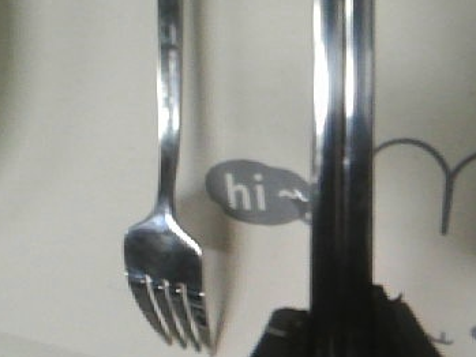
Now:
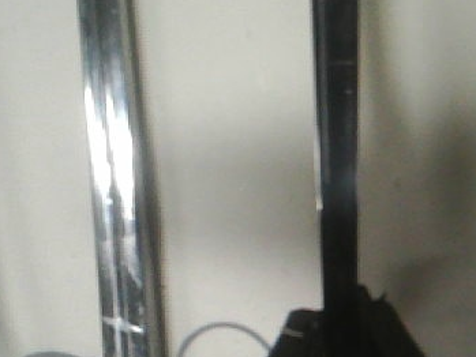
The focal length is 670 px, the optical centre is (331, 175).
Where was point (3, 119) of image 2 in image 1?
out of view
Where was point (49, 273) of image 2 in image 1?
[254, 88]
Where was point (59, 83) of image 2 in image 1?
out of view
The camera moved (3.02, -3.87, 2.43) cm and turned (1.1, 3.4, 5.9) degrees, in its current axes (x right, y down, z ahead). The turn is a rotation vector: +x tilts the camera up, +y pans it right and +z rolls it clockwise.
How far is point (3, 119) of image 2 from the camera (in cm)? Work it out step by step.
Match in image 1: out of view, so can't triangulate
Depth ≈ 14.2 cm
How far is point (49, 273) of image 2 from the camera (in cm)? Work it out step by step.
Match in image 1: (254, 88)
Lens distortion: small
Without the rotation = (254, 88) rotated by (-1.1, -3.4, -5.9) degrees = (206, 111)
Parallax in y = 111 - 273 = -162 px
Pixels from centre = 111 - 175 = -64 px
Depth = (focal length · move down - pixels from centre · move ahead) / parallax = (670 · (-3.87) - (-64) · 2.43) / (-162) = (-2592.9 - (-155.52)) / (-162) = -2437.38 / (-162) = 15.0 cm
